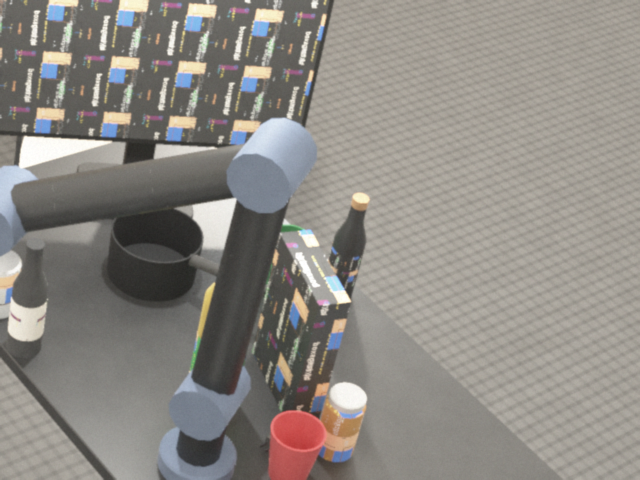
Operator: Camera-to-bottle located at (28,304) range (feet)? No need to be exact. Number only.
Robot: 9
Operator: Find the distance between the box located at (300,324) and the camera. Answer in feet. No need to be exact. Number only.
Robot: 9
Operator: In the actual world, point (635,157) is how far from the cup located at (294,445) (feet)? No need to be exact. Number only.
Robot: 10
Operator: Estimate how far point (619,423) lies from point (281,20) in the physical scene. Answer in feet. No need to be exact. Number only.
Robot: 6
Operator: depth check: the cup located at (294,445) vs point (619,423), which is farther
Robot: point (619,423)
Operator: How far from the camera would you say point (433,401) is (feet)? No need to be exact. Number only.
Robot: 10
